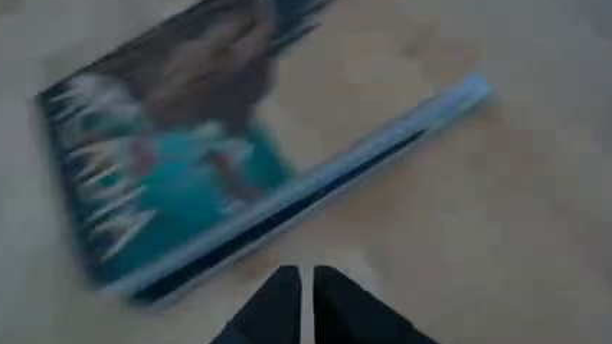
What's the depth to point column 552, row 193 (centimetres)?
About 23.8 centimetres from the camera.
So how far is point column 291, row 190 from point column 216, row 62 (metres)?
About 0.103 metres.
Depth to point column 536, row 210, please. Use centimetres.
Roughly 23.4 centimetres from the viewpoint.
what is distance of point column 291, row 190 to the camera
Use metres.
That's 0.232 metres.
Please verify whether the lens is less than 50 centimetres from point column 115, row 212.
yep
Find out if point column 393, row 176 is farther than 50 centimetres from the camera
nope
